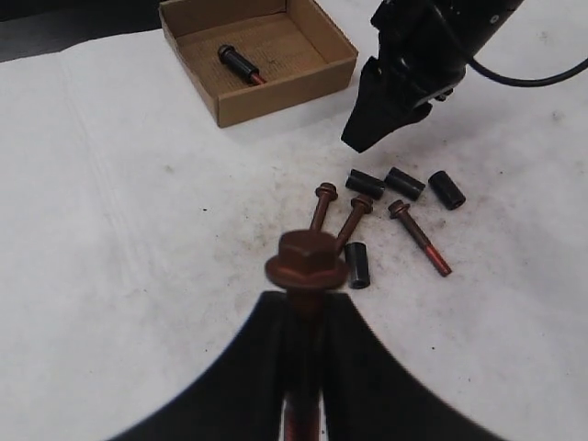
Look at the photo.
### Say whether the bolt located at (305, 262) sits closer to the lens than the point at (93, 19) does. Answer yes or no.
Yes.

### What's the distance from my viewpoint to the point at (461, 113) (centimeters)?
48.7 cm.

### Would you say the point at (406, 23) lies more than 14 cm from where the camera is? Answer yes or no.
Yes.

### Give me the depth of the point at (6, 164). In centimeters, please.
39.1 cm.

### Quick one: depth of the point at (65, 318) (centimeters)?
32.3 cm.

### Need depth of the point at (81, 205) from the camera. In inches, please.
14.8 in.

